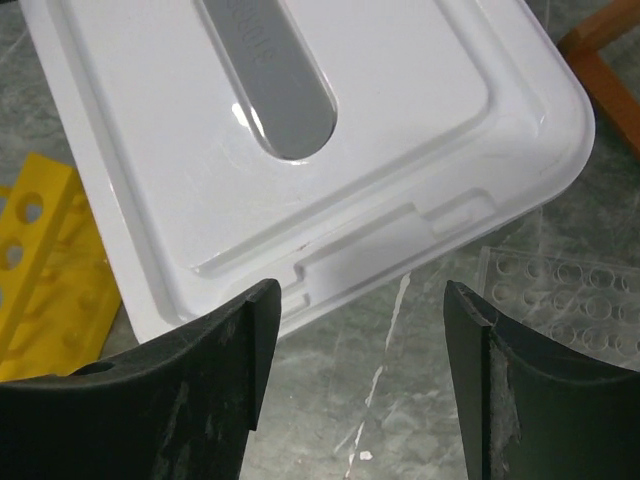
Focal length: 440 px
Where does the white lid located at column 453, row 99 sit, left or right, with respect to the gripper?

right

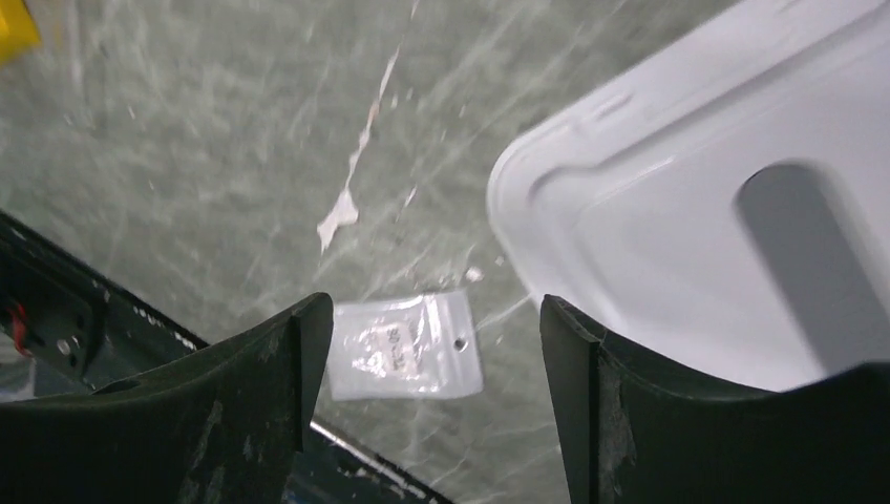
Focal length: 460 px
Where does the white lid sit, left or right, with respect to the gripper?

right

